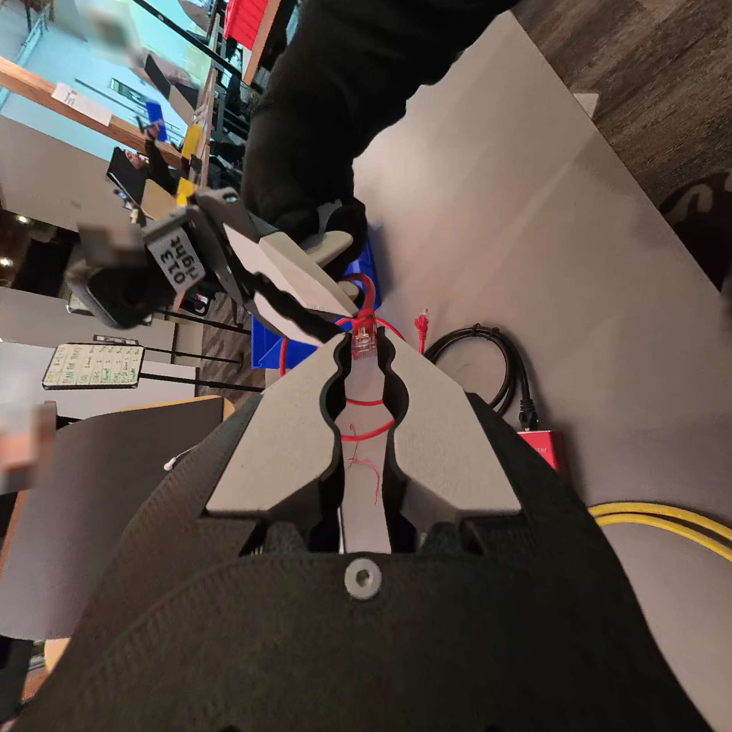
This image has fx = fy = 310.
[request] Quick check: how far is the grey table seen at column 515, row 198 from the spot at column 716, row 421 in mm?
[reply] 263 mm.
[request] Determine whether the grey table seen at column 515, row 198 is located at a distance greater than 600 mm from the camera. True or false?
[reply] False.
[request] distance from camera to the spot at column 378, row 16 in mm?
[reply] 191 mm.
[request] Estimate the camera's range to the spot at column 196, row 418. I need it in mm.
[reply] 472 mm.
